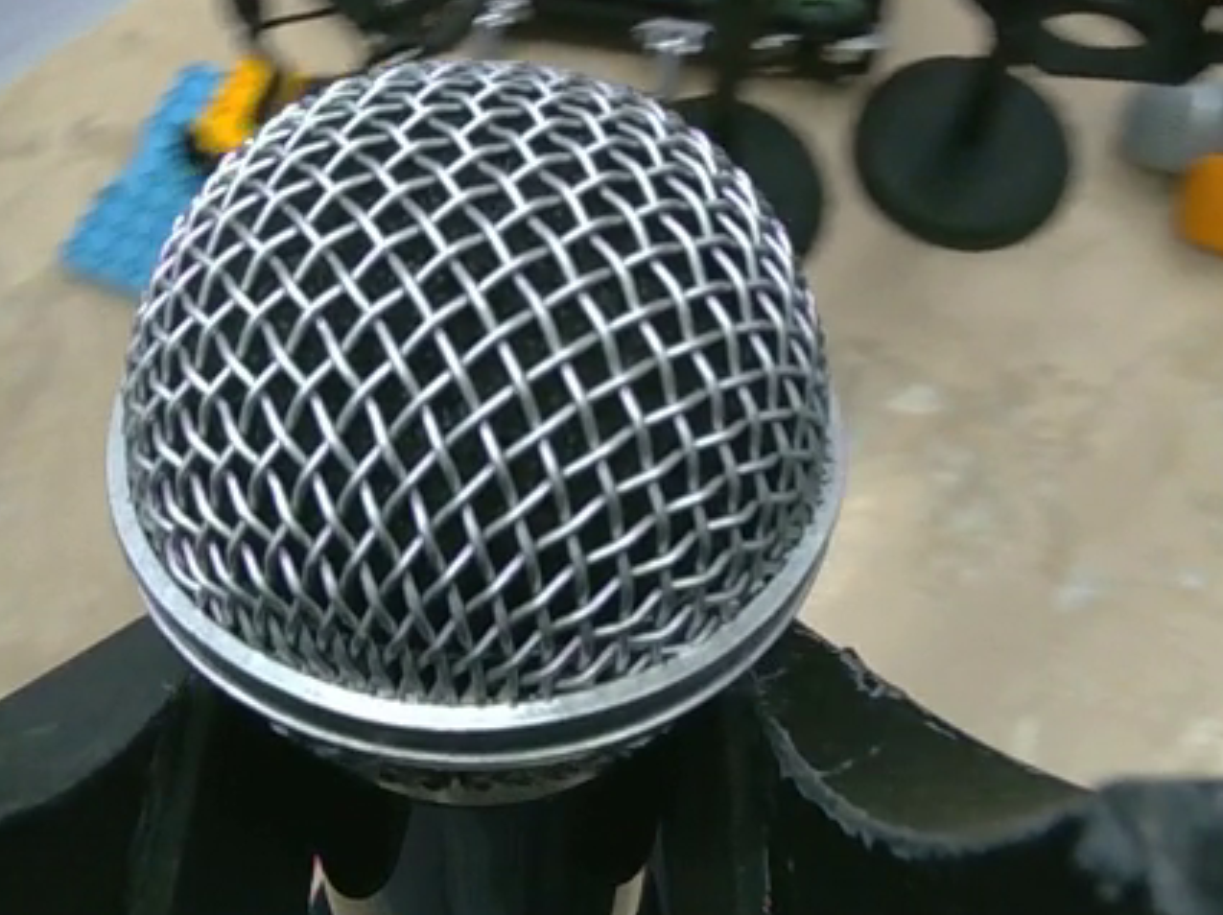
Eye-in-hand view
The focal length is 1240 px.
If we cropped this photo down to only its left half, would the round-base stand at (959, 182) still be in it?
No.
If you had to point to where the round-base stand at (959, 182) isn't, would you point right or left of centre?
Left.
